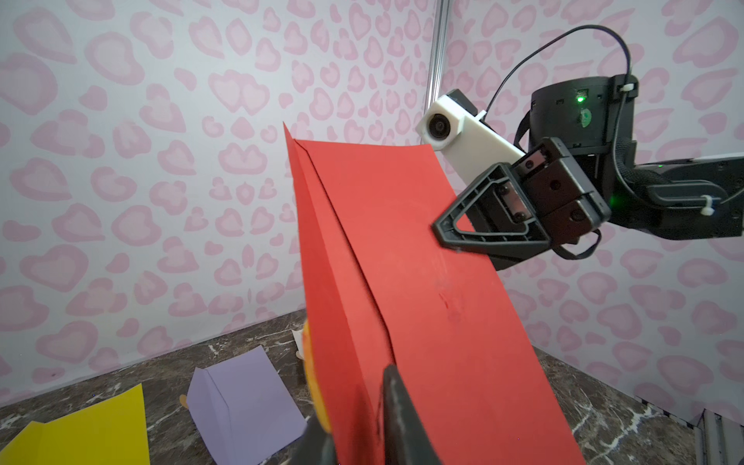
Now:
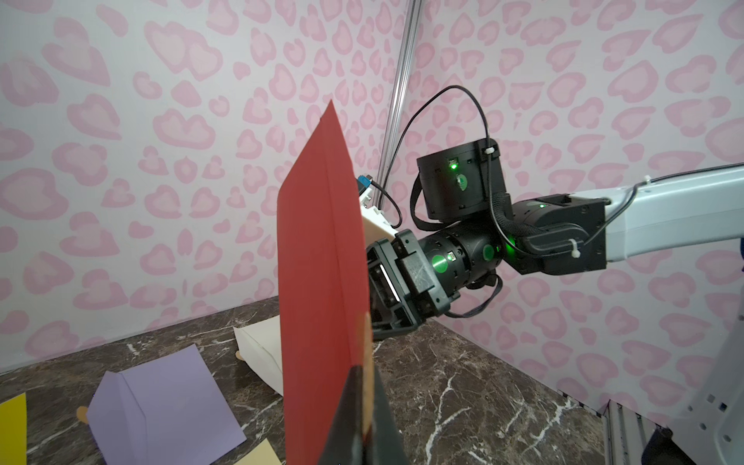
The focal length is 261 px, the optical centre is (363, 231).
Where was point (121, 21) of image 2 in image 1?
[191, 78]
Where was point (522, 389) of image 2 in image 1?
[590, 393]
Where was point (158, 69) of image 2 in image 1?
[220, 111]
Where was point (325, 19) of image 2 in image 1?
[355, 38]
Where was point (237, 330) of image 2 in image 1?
[295, 333]
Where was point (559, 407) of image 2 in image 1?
[637, 415]
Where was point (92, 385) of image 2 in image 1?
[186, 379]
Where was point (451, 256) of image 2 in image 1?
moved
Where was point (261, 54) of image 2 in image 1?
[301, 82]
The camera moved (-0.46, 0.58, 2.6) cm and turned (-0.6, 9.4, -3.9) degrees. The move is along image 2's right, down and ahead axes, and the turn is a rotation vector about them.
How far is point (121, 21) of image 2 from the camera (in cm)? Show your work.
Match in image 1: (191, 78)
Lens distortion: small, but non-square pixels can throw off triangulation
Depth by eye: about 39.6 cm
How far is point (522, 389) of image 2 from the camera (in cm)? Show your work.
Match in image 1: (590, 393)
Lens distortion: small, but non-square pixels can throw off triangulation
Depth by eye: about 56.0 cm
